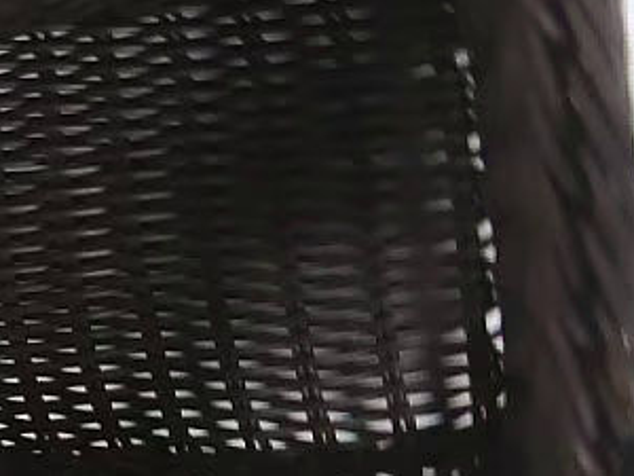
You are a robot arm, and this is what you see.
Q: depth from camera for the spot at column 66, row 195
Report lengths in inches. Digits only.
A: 12.5
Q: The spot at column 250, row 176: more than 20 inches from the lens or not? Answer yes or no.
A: No
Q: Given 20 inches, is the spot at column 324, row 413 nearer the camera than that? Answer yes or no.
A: Yes
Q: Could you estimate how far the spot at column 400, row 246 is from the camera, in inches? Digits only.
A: 11.2
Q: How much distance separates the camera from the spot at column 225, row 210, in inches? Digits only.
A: 11.6
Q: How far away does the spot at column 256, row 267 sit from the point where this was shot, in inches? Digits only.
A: 11.5
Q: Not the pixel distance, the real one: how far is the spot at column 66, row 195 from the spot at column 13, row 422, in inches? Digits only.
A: 2.8
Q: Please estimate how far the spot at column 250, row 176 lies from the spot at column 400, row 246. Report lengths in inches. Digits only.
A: 1.8
